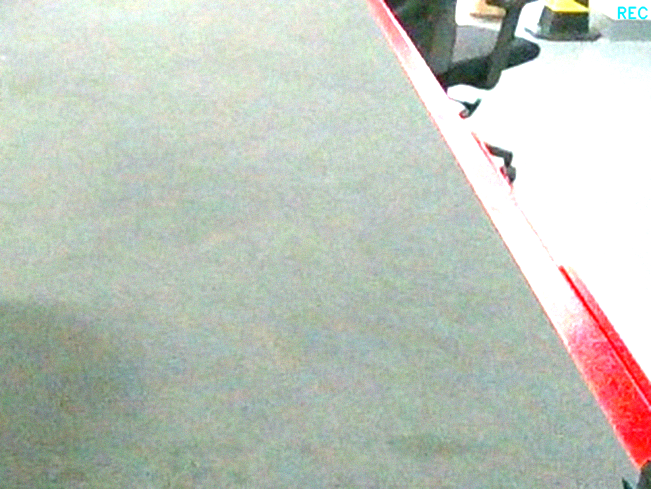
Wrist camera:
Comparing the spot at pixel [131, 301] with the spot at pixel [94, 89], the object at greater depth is the spot at pixel [94, 89].
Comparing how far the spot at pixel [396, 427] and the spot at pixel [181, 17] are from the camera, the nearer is the spot at pixel [396, 427].
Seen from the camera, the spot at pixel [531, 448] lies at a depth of 43.2 centimeters.
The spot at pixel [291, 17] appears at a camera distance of 121.7 centimeters.
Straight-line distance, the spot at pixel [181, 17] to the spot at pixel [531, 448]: 93.3 centimeters.
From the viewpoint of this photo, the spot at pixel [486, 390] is 47.3 centimeters away.
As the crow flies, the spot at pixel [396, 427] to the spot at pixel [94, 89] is 61.7 centimeters.
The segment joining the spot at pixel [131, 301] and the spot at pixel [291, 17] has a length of 78.4 centimeters.
